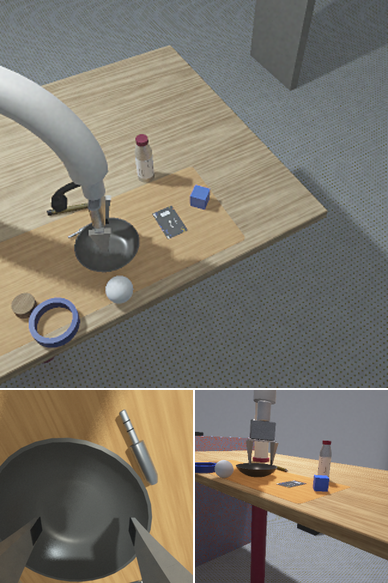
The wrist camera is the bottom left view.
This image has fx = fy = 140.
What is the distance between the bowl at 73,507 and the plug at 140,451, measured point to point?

0.087m

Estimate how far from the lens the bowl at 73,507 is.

It's about 0.156m away.

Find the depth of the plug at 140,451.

About 0.125m from the camera.

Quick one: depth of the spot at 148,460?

About 0.128m from the camera.

